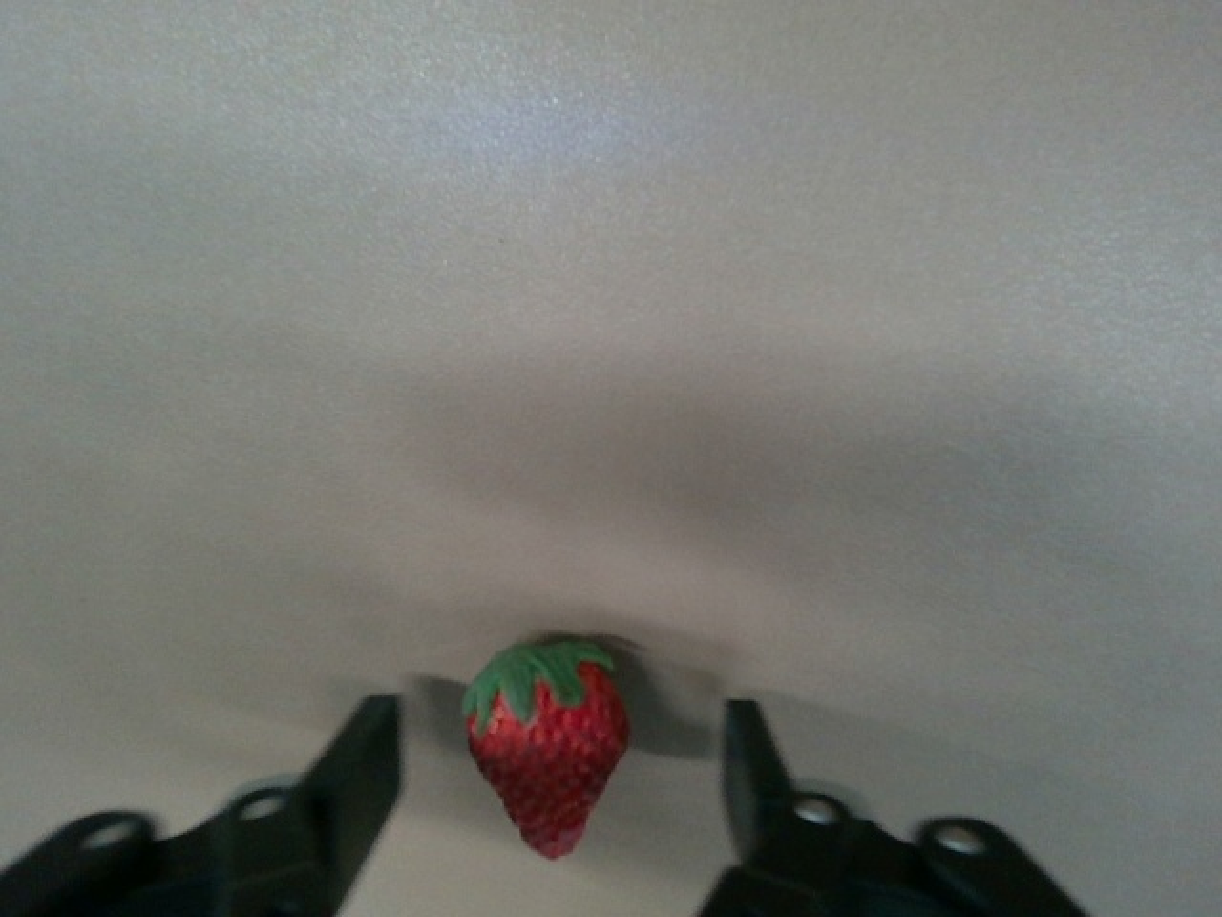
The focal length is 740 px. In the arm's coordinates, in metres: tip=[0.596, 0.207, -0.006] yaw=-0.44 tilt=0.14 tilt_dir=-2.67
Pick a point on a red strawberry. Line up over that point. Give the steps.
Red strawberry: at (545, 715)
Spot straight below the gripper: (567, 730)
Gap right in the picture ≈ 0.000 m
Gap up in the picture ≈ 0.020 m
Picture right, in the arm's axes = (cos(yaw), sin(yaw)) = (cos(-0.44), sin(-0.44)) = (0.905, -0.426)
Picture up, in the arm's axes = (-sin(yaw), cos(yaw)) = (0.426, 0.905)
Move = gap right × picture right + gap up × picture up = 0.000 × (0.905, -0.426) + 0.020 × (0.426, 0.905) = (0.009, 0.018) m
Target = tip + move = (0.596, 0.207) + (0.009, 0.018) = (0.605, 0.225) m
Length of the move = √(0.009² + 0.018²) = 0.02012 m
Lined up before moving (within 0.02 m)? 0.02012 ≥ 0.02, so no
